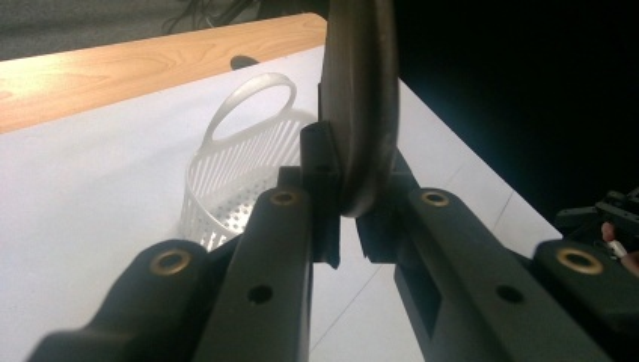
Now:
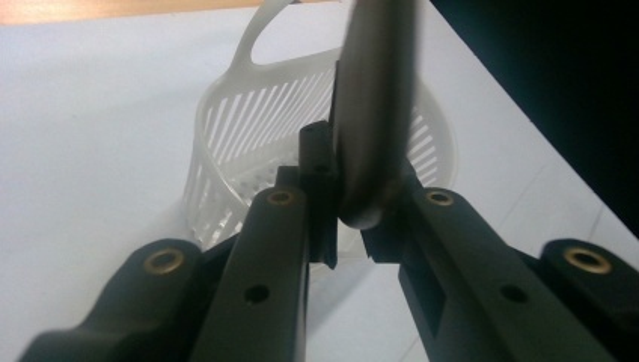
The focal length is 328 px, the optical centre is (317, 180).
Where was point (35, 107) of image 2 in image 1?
[75, 173]
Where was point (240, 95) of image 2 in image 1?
[209, 157]
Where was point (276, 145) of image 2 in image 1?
[241, 179]
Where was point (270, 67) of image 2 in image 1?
[226, 139]
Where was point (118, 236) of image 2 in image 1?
[140, 250]
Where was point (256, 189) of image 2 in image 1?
[230, 209]
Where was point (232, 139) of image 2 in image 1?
[208, 180]
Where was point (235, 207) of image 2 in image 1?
[214, 226]
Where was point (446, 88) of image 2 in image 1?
hidden
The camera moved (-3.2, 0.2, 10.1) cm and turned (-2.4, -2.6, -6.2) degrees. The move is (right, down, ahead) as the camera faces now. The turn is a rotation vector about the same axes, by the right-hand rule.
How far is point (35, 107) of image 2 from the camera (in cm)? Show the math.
In image 1: (75, 173)
Lens distortion: small
Corrected for the turn = (75, 173) rotated by (2.4, 2.6, 6.2) degrees = (99, 135)
Parallax in x = 99 − 35 = 64 px
Pixels from centre = 99 − 317 = -218 px
Depth = (focal length × move right − pixels from centre × move ahead) / parallax = (328 × (-3.2) − (-218) × 10.1) / 64 = (-1049.6 − (-2201.8)) / 64 = 1152.2 / 64 = 18.0 cm
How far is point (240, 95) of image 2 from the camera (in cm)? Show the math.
In image 1: (209, 157)
Lens distortion: small
Corrected for the turn = (209, 157) rotated by (2.4, 2.6, 6.2) degrees = (229, 133)
Parallax in y = 133 − 95 = 38 px
Pixels from centre = 133 − 180 = -47 px
Depth = (focal length × move down − pixels from centre × move ahead) / parallax = (328 × 0.2 − (-47) × 10.1) / 38 = (65.6 − (-474.7)) / 38 = 540.3 / 38 = 14.2 cm
